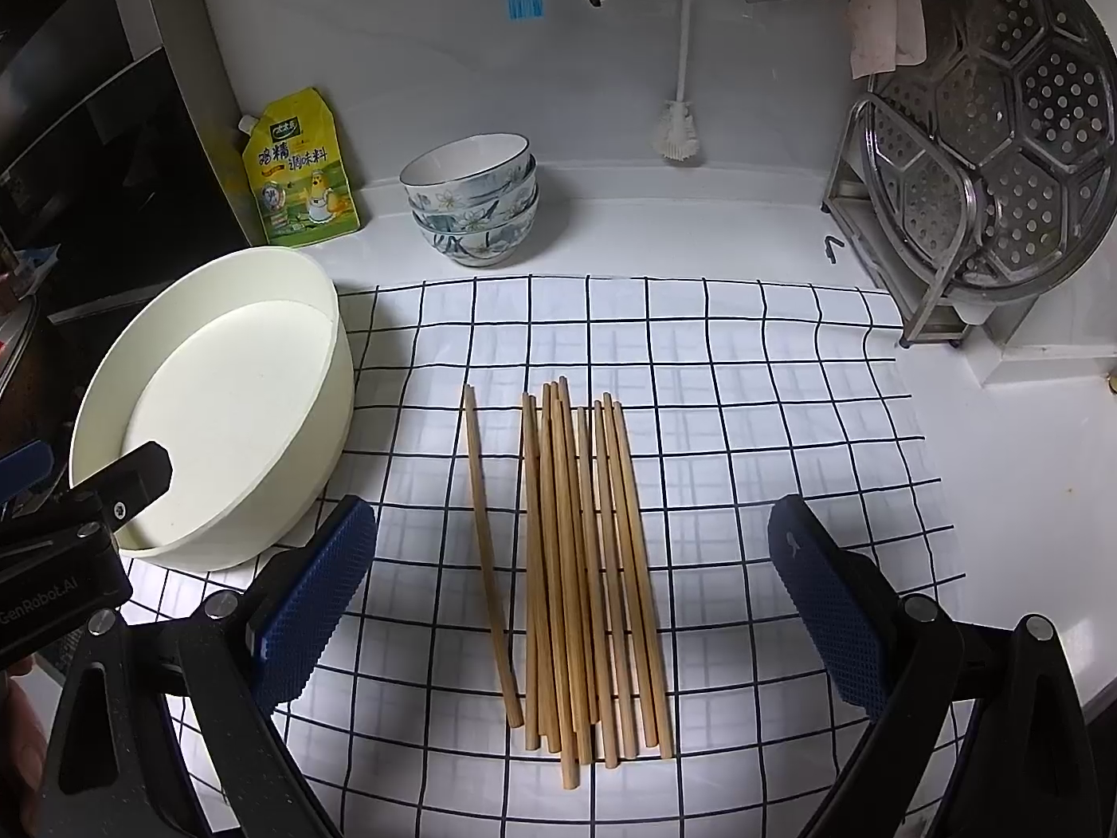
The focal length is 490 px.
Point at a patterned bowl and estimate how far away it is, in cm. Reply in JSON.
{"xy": [479, 248], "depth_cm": 40.3}
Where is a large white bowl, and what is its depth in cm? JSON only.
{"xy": [231, 370], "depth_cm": 35.3}
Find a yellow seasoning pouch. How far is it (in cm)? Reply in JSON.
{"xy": [292, 162], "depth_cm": 44.0}
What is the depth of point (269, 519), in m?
0.252
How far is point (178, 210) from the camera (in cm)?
39.7
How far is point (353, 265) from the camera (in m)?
0.468
